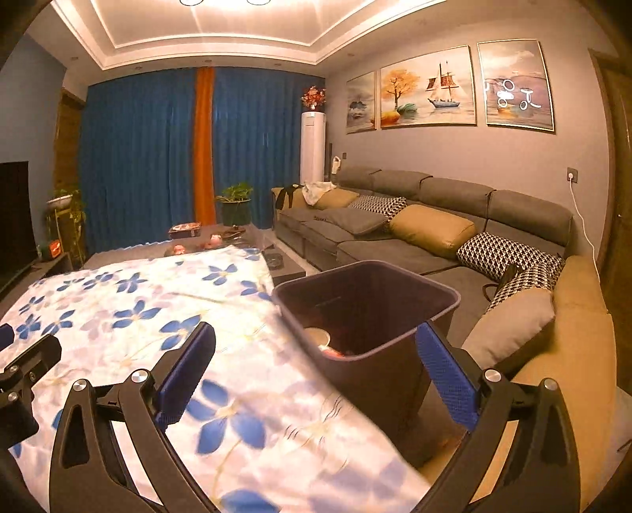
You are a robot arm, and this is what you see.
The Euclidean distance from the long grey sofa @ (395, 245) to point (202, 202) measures 2.50 m.
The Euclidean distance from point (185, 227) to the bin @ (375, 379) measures 1.86 m.
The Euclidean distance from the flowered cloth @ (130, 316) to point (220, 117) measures 3.21 m.
